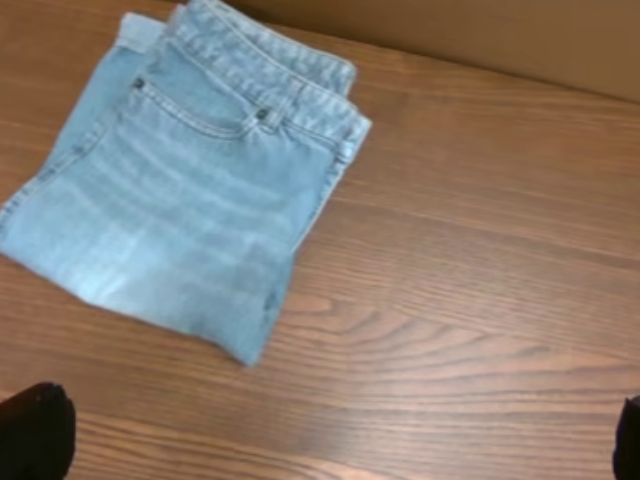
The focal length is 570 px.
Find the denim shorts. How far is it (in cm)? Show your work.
Location: (160, 215)
Opposite edges: (114, 311), (254, 21)
Apparent size = √((254 - 114)² + (311 - 21)²) = 322 px
True size ≈ 26.3 cm
Distance from the camera = focal length × true size / apparent size = 570 × 26.3 / 322 = 46.6 cm
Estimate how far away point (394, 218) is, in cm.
50.6
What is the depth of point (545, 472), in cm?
44.9
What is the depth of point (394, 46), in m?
0.561
